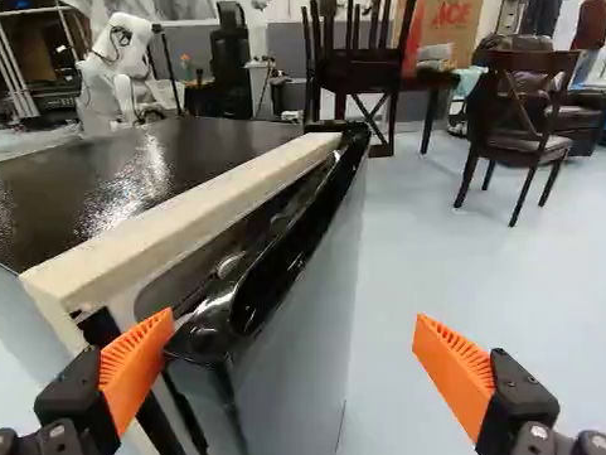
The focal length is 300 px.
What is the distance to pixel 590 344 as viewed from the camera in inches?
41.79

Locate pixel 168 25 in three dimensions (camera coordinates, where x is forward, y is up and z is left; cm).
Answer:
(295.7, 189.1, 126.8)

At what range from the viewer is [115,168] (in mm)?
363

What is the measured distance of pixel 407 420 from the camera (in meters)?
0.827

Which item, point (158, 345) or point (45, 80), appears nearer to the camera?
point (158, 345)

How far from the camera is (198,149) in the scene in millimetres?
425

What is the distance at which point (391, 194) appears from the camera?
228.5 centimetres

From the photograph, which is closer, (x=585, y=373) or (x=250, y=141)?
(x=250, y=141)

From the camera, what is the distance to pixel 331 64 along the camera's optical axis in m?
2.091

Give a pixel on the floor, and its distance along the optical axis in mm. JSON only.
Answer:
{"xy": [426, 241], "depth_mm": 1703}

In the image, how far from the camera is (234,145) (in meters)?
0.440

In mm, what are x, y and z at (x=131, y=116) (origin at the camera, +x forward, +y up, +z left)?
(2239, 802, 1245)

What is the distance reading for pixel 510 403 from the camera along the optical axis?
0.108 m

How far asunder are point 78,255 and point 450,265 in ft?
5.184

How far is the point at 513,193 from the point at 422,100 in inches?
82.01

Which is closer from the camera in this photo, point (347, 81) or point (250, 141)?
point (250, 141)

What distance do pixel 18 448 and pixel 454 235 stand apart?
1.937 metres

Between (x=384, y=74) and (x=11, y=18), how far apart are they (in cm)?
498.9
